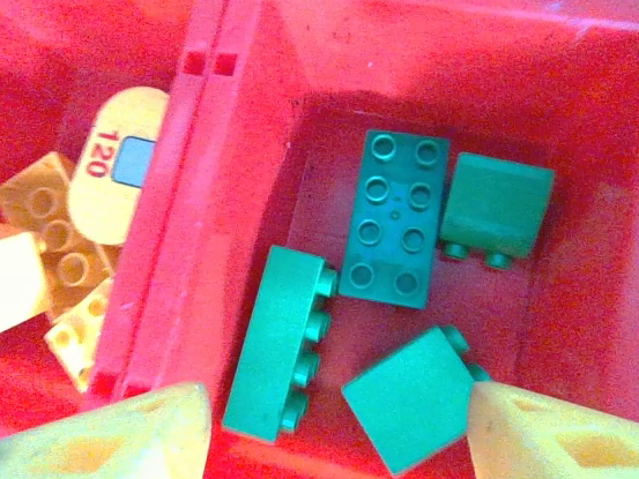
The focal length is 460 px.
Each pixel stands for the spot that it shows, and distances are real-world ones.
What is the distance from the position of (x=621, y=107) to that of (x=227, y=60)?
0.106 meters

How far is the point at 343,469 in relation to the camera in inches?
6.50

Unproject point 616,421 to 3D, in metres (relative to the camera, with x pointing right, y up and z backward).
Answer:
(0.048, -0.029, -0.071)

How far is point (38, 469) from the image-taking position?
6.3cm

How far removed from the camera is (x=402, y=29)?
0.420ft

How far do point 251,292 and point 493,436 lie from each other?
0.313ft

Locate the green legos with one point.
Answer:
(396, 215)

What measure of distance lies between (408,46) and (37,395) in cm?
19.6

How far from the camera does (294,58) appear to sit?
0.488 feet

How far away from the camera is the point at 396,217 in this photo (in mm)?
162

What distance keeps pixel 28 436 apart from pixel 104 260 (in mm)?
118

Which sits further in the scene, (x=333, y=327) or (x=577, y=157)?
(x=333, y=327)

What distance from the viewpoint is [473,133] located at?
0.177 m

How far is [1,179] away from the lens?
192 millimetres

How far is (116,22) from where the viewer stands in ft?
0.534

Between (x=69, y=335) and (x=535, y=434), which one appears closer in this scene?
(x=535, y=434)

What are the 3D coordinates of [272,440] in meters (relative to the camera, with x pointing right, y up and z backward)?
(-0.015, -0.065, -0.147)

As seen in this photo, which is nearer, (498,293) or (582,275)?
(582,275)
